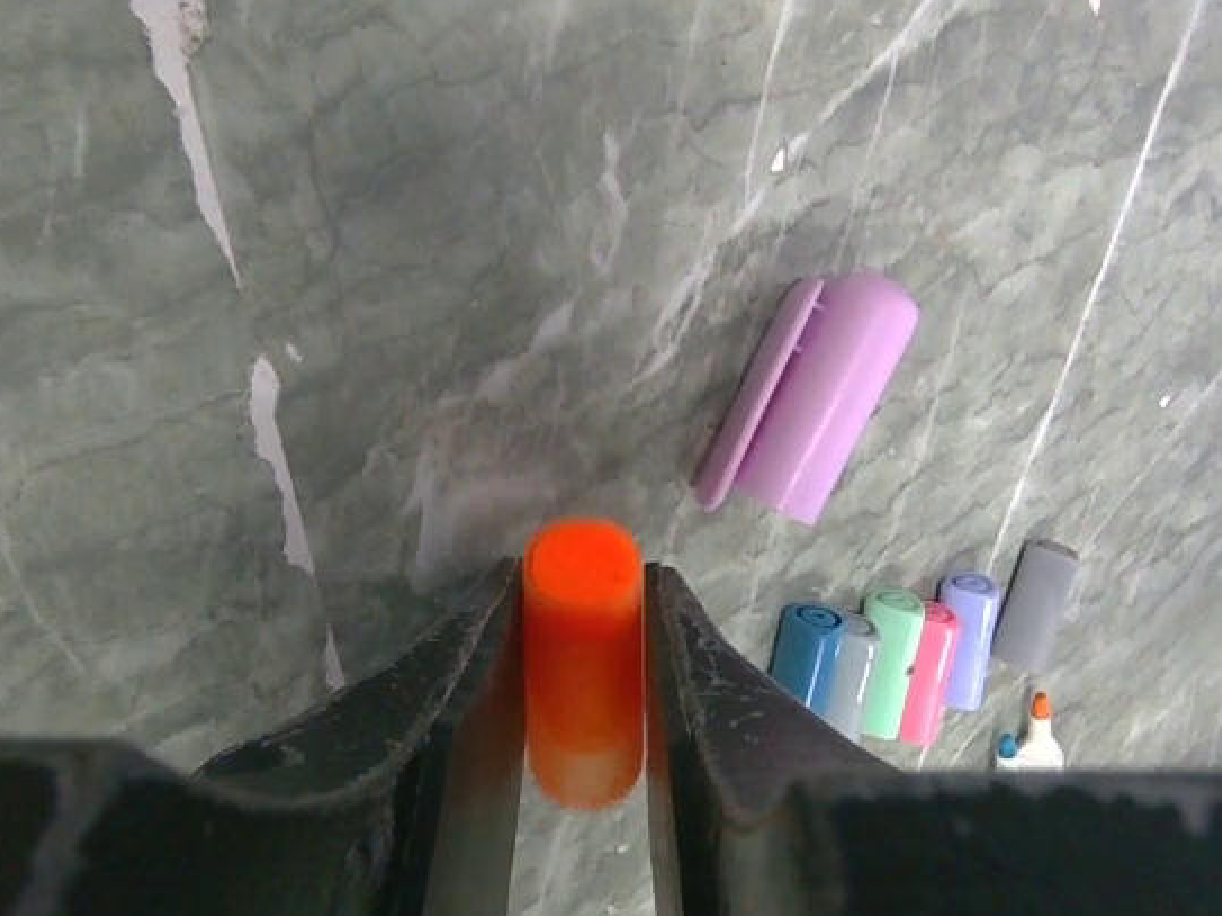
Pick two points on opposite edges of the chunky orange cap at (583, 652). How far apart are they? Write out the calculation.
Physical span ≈ 4.2 cm
Opposite edges: (583, 518), (583, 809)
Apparent span = 809 - 518 = 291 px
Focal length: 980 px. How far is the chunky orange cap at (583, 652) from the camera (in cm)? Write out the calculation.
Distance from the camera = focal length × physical span / apparent span = 980 × 4.2 / 291 = 14.1 cm
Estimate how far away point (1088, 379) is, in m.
0.22
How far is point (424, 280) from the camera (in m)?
0.13
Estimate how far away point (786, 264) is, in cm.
16.1
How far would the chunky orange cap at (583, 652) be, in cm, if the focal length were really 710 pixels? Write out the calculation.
Distance from the camera = focal length × physical span / apparent span = 710 × 4.2 / 291 = 10.2 cm
